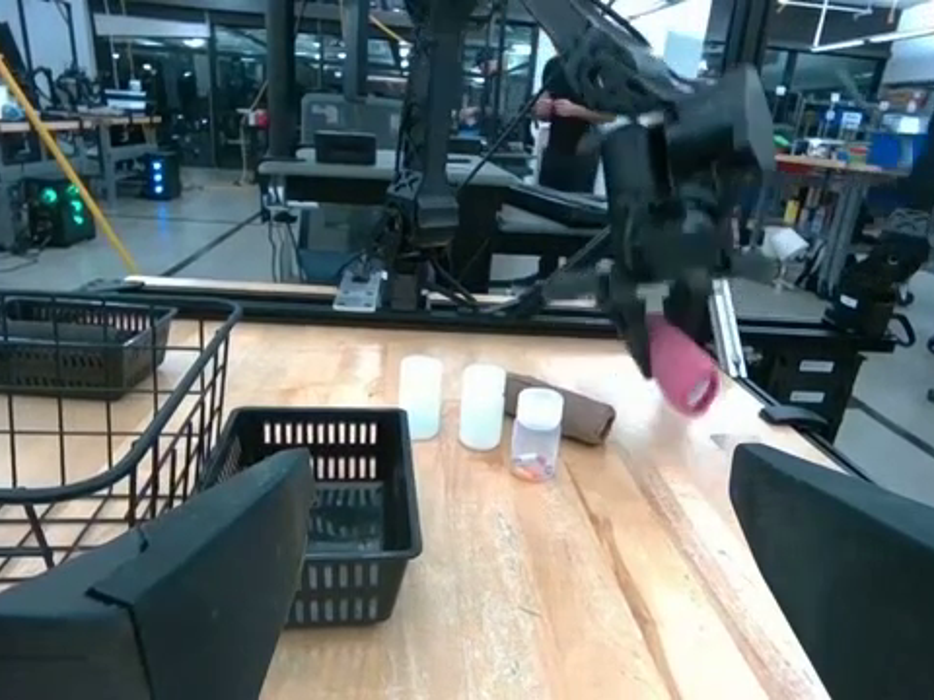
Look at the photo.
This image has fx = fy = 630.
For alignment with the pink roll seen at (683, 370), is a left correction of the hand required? No
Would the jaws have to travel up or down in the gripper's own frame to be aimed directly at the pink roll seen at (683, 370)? It's down.
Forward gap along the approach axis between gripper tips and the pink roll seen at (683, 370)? Looks like 14.7 in.
